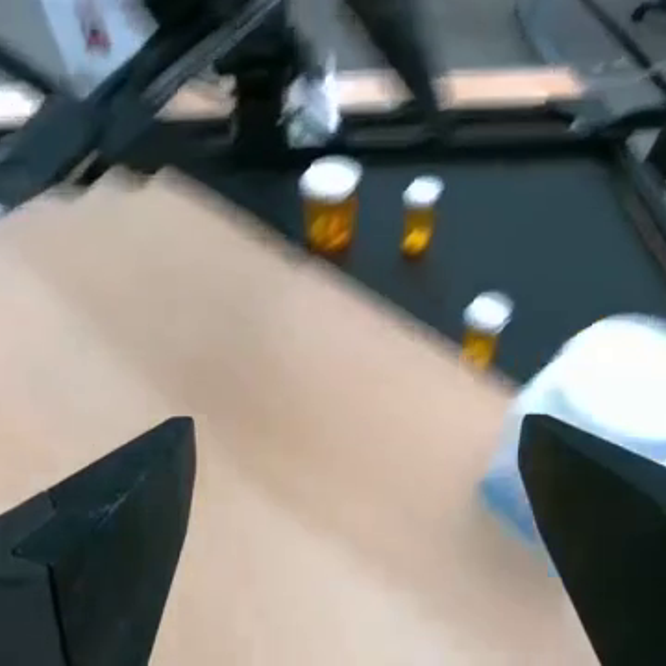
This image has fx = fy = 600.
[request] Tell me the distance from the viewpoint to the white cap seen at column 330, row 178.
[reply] 0.500 m, roughly.
